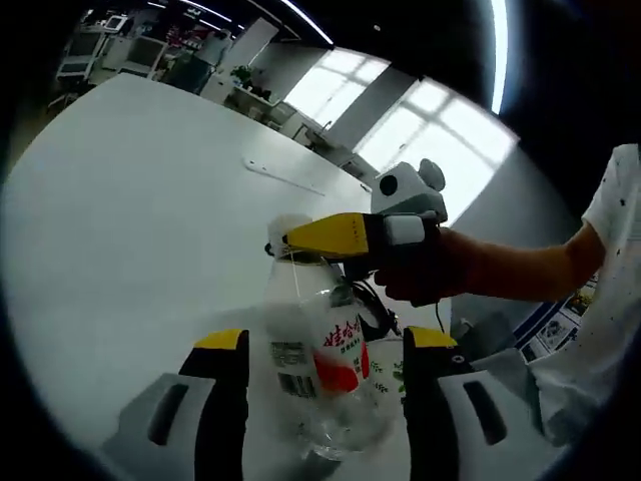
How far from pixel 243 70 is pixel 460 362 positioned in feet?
12.876

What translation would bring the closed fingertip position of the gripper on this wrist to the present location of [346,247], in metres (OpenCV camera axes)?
(0.014, -0.045, 0.000)

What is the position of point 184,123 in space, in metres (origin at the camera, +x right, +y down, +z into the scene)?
(-0.332, -0.269, 0.358)

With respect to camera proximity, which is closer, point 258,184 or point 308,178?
point 258,184

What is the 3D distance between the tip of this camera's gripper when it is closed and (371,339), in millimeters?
163

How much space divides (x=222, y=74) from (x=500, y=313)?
5590mm

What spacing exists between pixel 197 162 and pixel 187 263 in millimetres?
217

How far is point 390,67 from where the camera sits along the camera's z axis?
259.5 cm

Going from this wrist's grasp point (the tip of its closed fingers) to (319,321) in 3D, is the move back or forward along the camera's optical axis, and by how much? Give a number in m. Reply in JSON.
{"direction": "back", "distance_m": 0.022}

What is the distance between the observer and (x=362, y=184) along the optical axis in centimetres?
174.3

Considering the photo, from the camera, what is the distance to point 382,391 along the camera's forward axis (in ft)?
0.475

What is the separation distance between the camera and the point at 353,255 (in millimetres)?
128

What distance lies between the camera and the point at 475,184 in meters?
2.059

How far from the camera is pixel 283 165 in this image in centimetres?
60.4

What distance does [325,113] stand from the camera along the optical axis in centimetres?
332.1

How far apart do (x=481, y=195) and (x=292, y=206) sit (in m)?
2.519

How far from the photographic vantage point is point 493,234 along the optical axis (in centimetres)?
189.1

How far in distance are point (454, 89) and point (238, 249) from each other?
11.291 ft

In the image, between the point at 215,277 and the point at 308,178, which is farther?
the point at 308,178

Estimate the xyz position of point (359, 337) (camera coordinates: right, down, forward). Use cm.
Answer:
(2.0, 5.9, 11.4)

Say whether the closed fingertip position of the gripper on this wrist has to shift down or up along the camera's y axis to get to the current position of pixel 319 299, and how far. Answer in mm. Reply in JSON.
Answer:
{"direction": "up", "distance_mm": 18}

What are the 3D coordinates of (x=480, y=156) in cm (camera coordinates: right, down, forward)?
(195.9, -103.3, 199.9)

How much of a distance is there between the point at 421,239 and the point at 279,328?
0.112 metres

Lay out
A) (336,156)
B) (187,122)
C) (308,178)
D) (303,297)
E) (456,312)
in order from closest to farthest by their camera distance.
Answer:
(303,297), (187,122), (308,178), (336,156), (456,312)

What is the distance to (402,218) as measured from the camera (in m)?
0.141

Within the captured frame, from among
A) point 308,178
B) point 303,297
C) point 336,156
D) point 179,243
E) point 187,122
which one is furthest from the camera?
point 336,156

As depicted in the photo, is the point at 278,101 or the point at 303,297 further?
the point at 278,101
